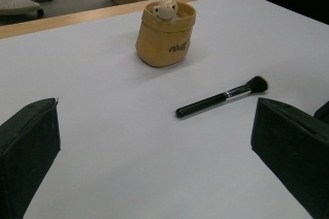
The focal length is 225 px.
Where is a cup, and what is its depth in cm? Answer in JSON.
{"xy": [166, 35], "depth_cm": 31.0}
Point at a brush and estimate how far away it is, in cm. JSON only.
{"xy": [217, 98], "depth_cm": 28.7}
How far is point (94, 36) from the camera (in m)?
0.408
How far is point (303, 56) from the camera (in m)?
0.397
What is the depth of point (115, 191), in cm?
20.2
